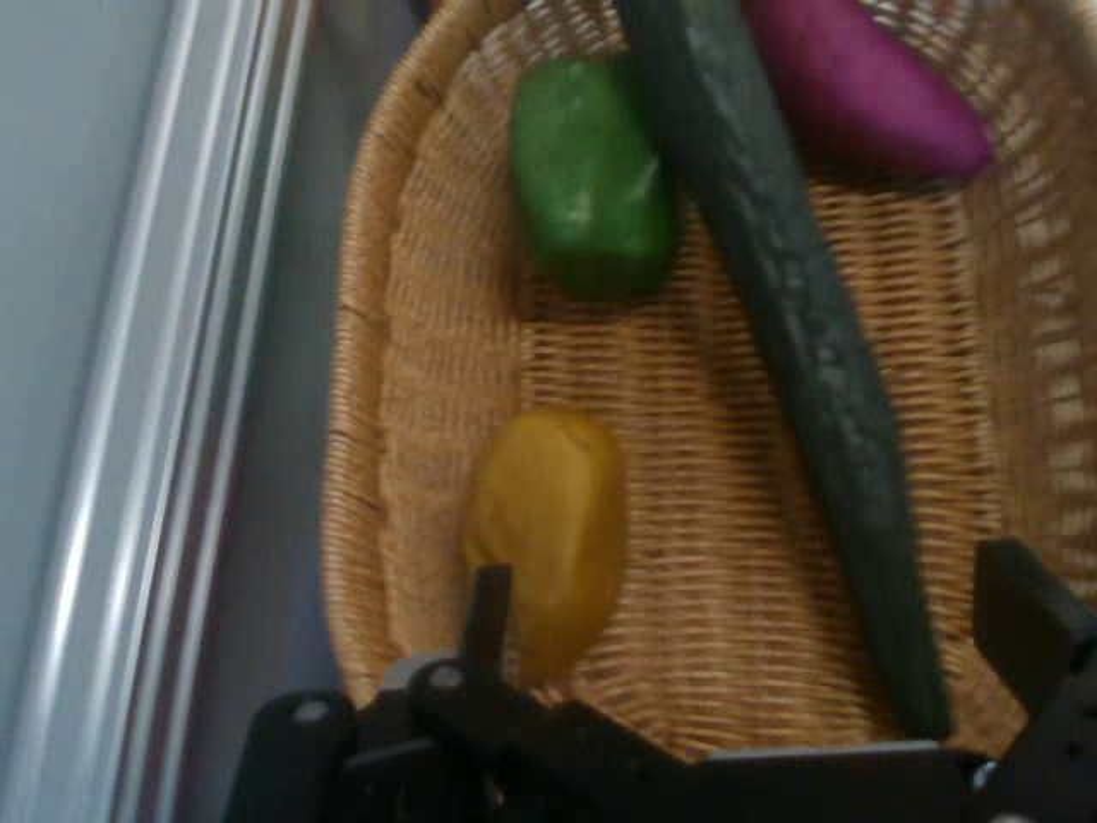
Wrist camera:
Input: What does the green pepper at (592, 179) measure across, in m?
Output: Roughly 0.052 m.
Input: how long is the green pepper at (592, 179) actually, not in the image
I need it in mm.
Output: It's 90 mm long.
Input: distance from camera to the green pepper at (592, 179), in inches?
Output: The depth is 14.4 in.
